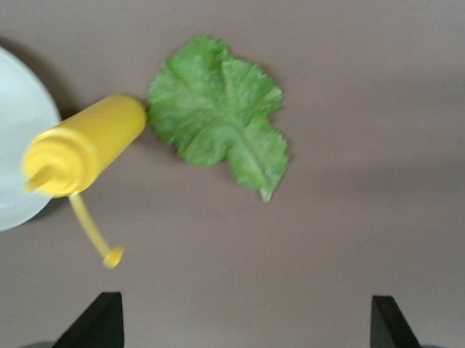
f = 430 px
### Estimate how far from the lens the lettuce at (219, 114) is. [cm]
40.5

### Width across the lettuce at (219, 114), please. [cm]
14.3

